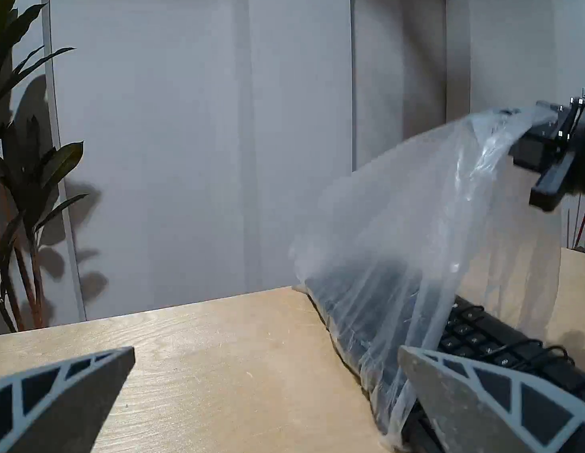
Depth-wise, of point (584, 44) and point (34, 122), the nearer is point (34, 122).
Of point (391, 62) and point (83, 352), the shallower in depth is point (83, 352).
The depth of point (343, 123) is 1.86 metres.
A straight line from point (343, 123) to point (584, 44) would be 2.56 metres long.
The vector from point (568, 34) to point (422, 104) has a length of 1.65 metres.
